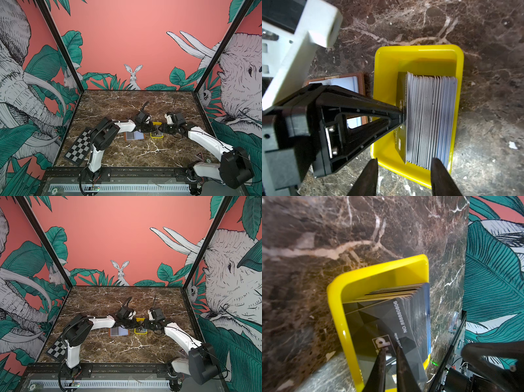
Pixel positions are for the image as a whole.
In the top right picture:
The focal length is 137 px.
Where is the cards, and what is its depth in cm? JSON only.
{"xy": [431, 122], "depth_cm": 12.9}
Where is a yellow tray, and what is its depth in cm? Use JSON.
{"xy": [389, 63], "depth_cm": 16.9}
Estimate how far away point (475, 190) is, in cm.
15.5
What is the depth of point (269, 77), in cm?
11.3
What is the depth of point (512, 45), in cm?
13.4
